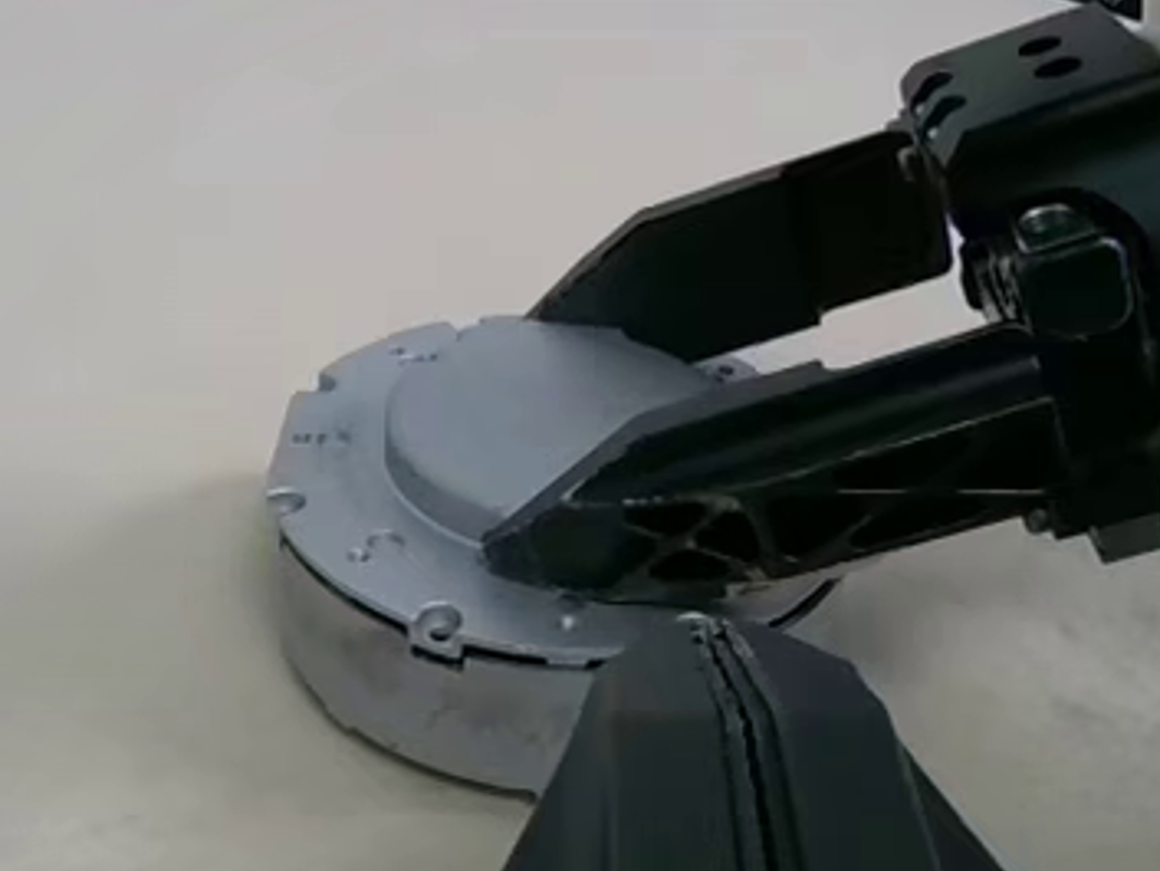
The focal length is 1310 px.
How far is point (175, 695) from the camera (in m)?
0.211
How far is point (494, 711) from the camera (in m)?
0.184
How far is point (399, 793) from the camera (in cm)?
20.5
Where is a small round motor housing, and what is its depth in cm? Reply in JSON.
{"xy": [435, 428], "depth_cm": 19.8}
